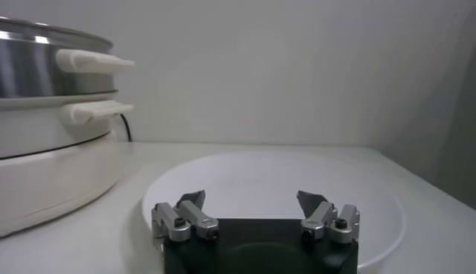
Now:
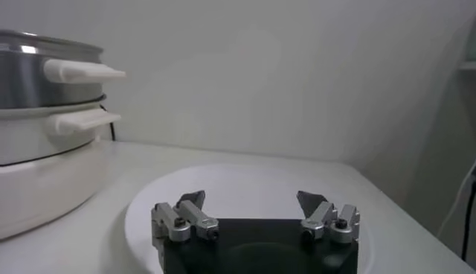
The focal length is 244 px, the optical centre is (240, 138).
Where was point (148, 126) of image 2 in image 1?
[162, 124]
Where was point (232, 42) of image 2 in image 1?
[239, 32]
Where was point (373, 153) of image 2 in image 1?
[395, 135]
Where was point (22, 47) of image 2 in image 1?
[35, 37]
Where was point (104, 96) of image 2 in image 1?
[116, 90]
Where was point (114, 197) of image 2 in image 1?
[132, 189]
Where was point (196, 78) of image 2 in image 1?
[206, 72]
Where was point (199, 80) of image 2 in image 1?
[209, 74]
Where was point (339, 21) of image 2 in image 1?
[348, 0]
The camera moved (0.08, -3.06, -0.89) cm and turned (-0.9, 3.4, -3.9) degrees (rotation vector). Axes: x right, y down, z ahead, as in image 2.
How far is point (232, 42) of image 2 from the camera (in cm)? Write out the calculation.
Match in image 1: (239, 32)
Lens distortion: small
With the camera's turn undone = (239, 32) rotated by (0.9, -3.4, 3.9) degrees = (232, 27)
Shift in y = 27 − 42 = -15 px
Pixels from centre = 27 − 138 = -111 px
Depth = (focal length × move down − pixels from centre × move ahead) / shift = (244 × (-3.06) − (-111) × (-0.89)) / (-15) = (-746.64 − 98.79) / (-15) = -845.43 / (-15) = 56.4 cm
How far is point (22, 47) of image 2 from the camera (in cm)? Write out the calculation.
Match in image 1: (35, 37)
Lens distortion: small
With the camera's turn undone = (35, 37) rotated by (0.9, -3.4, 3.9) degrees = (15, 12)
Shift in y = 12 − 47 = -35 px
Pixels from centre = 12 − 138 = -126 px
Depth = (focal length × move down − pixels from centre × move ahead) / shift = (244 × (-3.06) − (-126) × (-0.89)) / (-35) = (-746.64 − 112.14) / (-35) = -858.78 / (-35) = 24.5 cm
